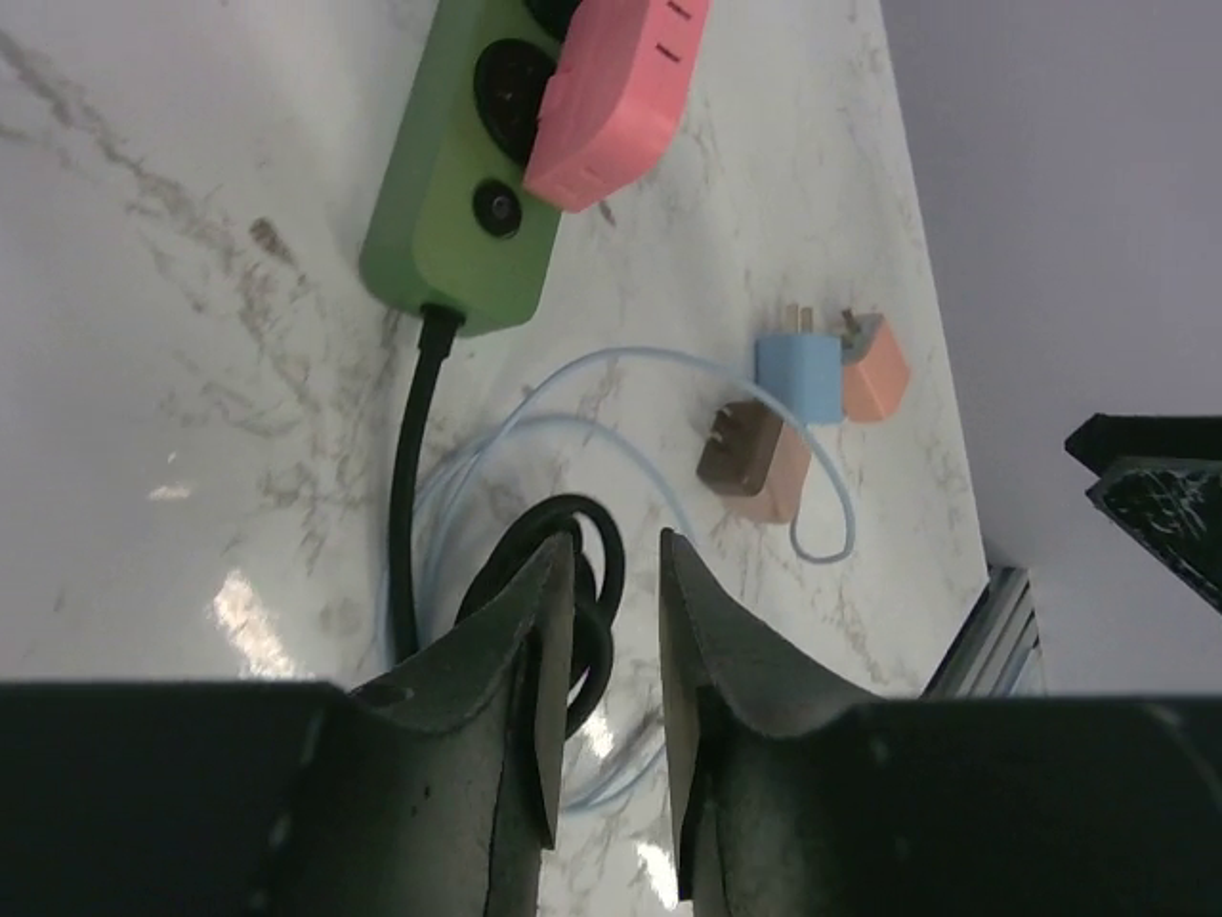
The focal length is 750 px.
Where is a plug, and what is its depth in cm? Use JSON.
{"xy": [875, 367], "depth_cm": 38.5}
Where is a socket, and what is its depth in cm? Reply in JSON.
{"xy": [461, 239], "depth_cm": 20.8}
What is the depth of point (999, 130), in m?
0.483
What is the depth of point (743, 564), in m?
0.352
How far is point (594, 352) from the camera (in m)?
0.262
